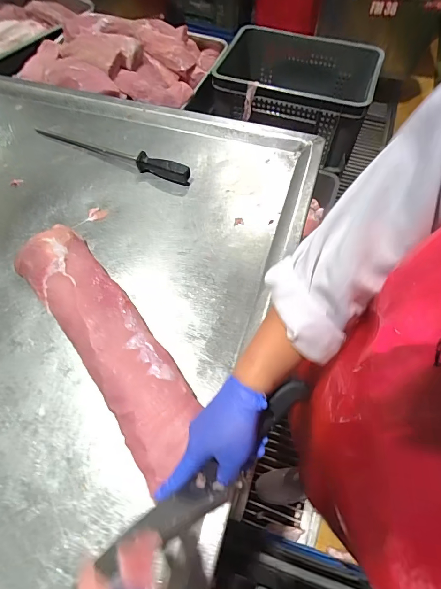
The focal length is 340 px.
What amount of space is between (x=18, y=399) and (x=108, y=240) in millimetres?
320

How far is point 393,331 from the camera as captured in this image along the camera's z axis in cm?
25.9

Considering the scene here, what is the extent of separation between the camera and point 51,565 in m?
0.438

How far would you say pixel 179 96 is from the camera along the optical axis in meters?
1.073

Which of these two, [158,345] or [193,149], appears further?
[193,149]

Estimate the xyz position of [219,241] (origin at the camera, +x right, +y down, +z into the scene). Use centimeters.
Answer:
(-0.1, -10.3, 66.1)

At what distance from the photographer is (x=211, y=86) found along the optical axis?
43.35 inches

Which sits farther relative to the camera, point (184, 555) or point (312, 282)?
point (184, 555)

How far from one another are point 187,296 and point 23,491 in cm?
37.6

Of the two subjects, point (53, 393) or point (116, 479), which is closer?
point (116, 479)

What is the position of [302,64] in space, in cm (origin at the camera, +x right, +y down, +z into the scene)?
(31.6, -88.4, 129.8)

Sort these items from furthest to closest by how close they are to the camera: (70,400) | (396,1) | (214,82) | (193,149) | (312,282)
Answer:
(396,1)
(214,82)
(193,149)
(70,400)
(312,282)

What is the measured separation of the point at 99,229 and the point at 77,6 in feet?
4.938

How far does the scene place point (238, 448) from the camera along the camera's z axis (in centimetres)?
35.0

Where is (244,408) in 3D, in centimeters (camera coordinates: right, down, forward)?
(2.5, 11.8, 35.1)

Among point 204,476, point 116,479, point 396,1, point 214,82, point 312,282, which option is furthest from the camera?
point 396,1

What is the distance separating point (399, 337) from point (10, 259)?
0.692m

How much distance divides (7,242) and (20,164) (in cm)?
20.5

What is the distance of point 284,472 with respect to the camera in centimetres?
116.0

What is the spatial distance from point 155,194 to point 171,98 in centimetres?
50.1

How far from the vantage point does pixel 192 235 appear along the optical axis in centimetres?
67.0

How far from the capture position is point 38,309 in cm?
60.6

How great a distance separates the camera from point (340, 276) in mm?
312
